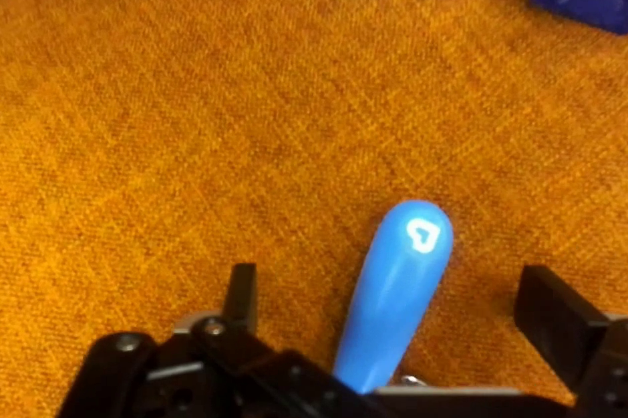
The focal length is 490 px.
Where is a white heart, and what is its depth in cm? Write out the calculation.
Position in the image: (434, 234)
Endpoints: (406, 227), (436, 243)
Size in the image = √((436 - 406)² + (243 - 227)²) = 34 px
Actual size ≈ 1.0 cm
Distance from the camera = focal length · actual size / size in the image = 490 · 1.0 / 34 = 14.4 cm
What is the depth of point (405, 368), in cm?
15.8
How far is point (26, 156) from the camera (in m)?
0.18
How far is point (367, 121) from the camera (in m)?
0.17
